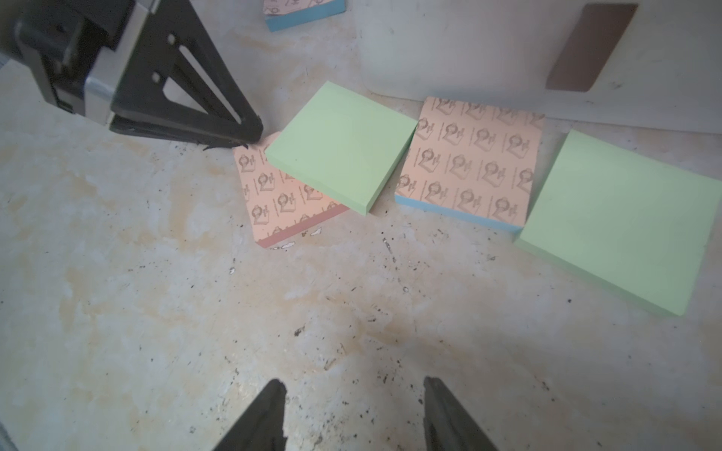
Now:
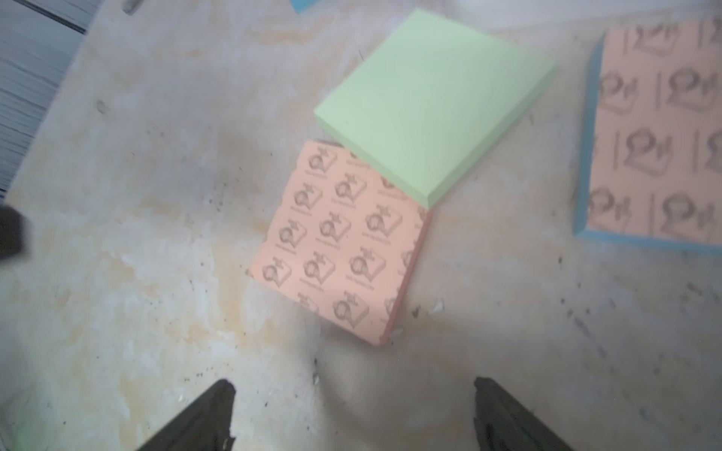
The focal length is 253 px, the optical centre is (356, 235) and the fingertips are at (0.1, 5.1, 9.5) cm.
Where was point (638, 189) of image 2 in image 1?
[421, 178]
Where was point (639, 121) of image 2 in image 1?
[429, 145]
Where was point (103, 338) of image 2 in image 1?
[55, 238]
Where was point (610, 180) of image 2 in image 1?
[410, 171]
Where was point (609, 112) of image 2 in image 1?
[419, 137]
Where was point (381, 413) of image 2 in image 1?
[270, 291]
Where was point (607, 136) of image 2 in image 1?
[415, 149]
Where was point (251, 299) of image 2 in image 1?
[195, 218]
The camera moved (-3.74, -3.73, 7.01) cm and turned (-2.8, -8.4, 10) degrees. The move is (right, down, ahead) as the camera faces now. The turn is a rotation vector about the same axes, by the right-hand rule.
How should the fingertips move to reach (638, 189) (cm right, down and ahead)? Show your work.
In image 1: (421, 178)
Lens distortion: small
With the camera's turn undone = (421, 178) rotated by (2.8, 8.4, -10) degrees = (450, 147)
Parallax in x = 450 - 638 = -188 px
Pixels from centre = 450 - 356 = 94 px
Depth = (focal length * move right - pixels from centre * move ahead) / parallax = (253 * (-3.74) - 94 * 7.01) / (-188) = (-946.22 - 658.94) / (-188) = -1605.16 / (-188) = 8.5 cm
Right of the camera = (x - centre x) * depth / focal length = (638 - 356) * 8.5 / 253 = 9.5 cm
Down from the camera = (y - centre y) * depth / focal length = (189 - 235) * 8.5 / 253 = -1.5 cm
From the fingertips = (right, down, depth) - fingertips = (9.5, -1.5, 8.5) - (0.1, 5.1, 9.5) = (9.4, -6.6, -1.0) cm
Between the fingers? no
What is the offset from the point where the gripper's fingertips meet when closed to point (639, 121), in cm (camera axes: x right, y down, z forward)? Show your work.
In image 1: (429, 145)
Lens distortion: small
With the camera's turn undone = (429, 145) rotated by (2.8, 8.4, -10) degrees = (454, 110)
Parallax in x = 454 - 639 = -185 px
Pixels from centre = 454 - 356 = 98 px
Depth = (focal length * move right - pixels from centre * move ahead) / parallax = (253 * (-3.74) - 98 * 7.01) / (-185) = (-946.22 - 686.98) / (-185) = -1633.2 / (-185) = 8.8 cm
Right of the camera ~ 9.9 cm
Down from the camera ~ -3.7 cm
From the fingertips = (right, down, depth) - fingertips = (9.9, -3.7, 8.8) - (0.1, 5.1, 9.5) = (9.8, -8.8, -0.7) cm
Between the fingers? no
